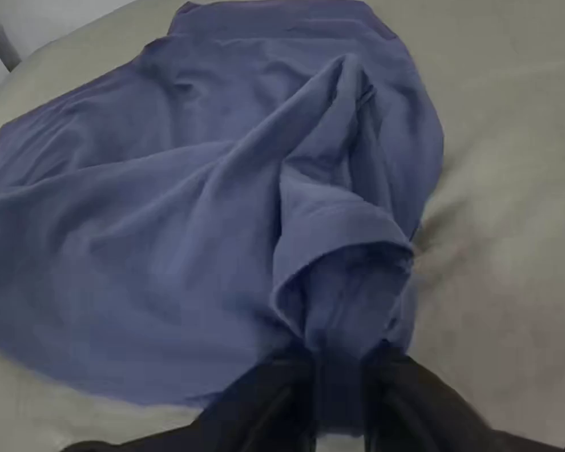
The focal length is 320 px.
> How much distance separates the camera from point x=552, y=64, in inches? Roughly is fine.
6
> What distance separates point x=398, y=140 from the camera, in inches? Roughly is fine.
6
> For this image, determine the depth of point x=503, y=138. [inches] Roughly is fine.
6
